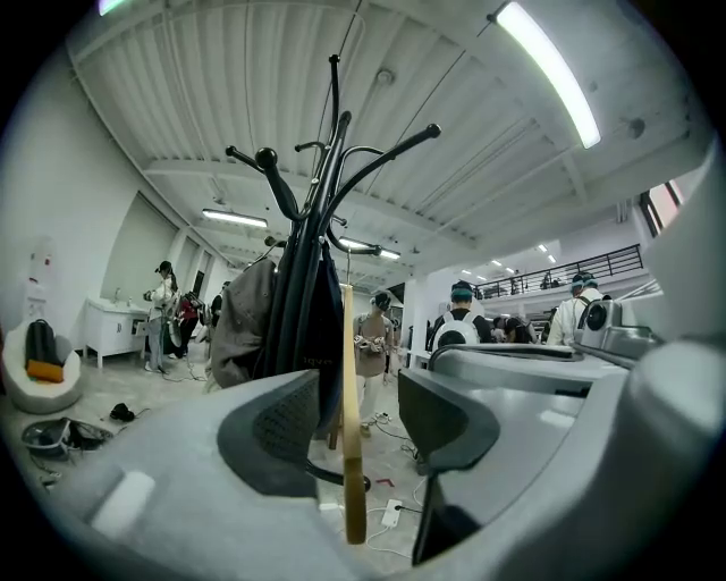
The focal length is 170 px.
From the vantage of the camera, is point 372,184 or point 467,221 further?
point 467,221

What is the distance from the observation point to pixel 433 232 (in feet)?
8.43

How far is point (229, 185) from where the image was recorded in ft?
6.43

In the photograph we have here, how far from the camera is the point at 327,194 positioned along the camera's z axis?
0.868 ft

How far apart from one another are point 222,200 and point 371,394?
3.37 m

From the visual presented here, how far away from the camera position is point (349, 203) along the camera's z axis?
2.15 metres

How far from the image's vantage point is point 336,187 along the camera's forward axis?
11.31 inches

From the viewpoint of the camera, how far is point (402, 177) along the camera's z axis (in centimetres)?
185.8

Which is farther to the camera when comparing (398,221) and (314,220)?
(398,221)

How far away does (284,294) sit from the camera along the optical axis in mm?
231

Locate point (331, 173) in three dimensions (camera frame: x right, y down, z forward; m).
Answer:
(-0.058, -0.214, 0.276)

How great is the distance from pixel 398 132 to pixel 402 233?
6.234ft

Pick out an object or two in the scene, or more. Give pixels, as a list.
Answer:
- wooden hanger (348,387)

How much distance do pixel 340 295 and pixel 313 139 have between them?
201.4 cm

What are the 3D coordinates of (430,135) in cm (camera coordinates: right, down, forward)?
(10.2, -23.5, 19.9)

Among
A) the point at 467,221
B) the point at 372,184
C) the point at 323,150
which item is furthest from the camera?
the point at 467,221

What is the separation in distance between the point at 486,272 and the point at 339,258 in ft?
12.16

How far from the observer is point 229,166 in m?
1.57
